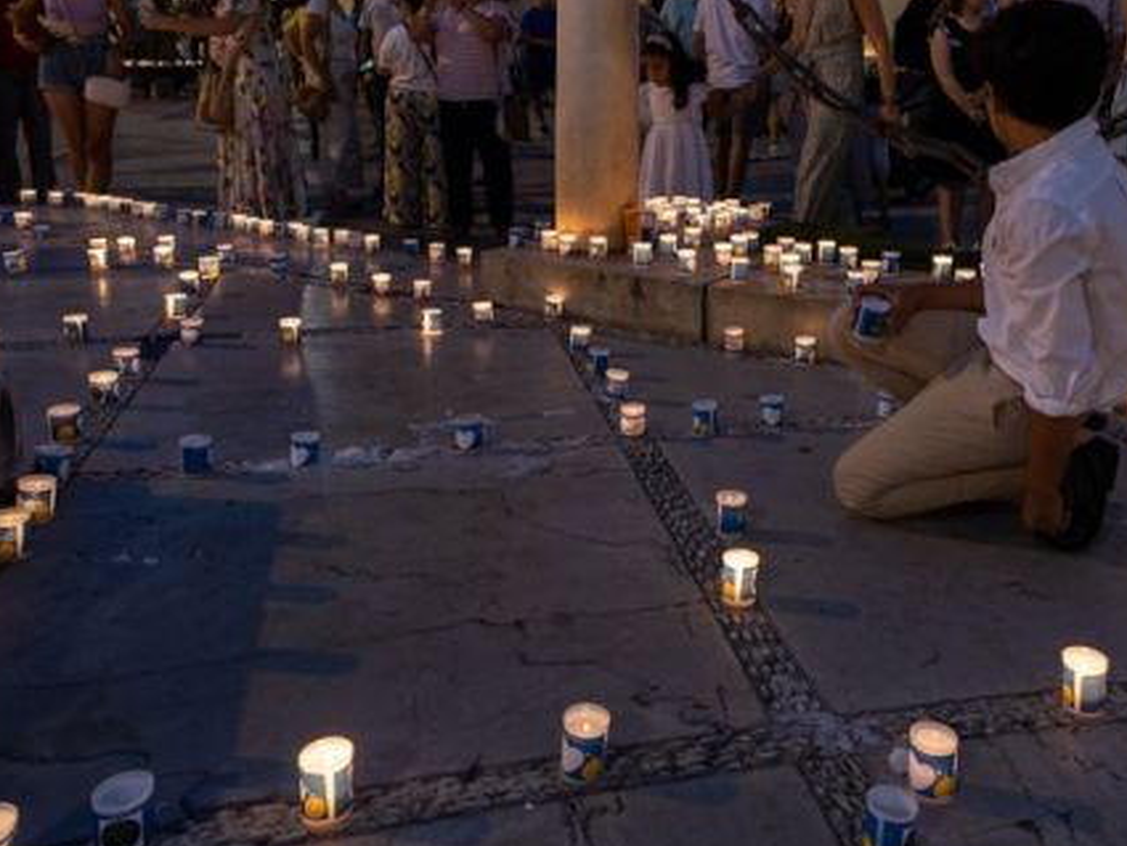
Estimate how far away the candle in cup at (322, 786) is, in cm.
175.6
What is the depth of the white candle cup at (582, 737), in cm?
190.5
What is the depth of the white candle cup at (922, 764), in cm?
186.9
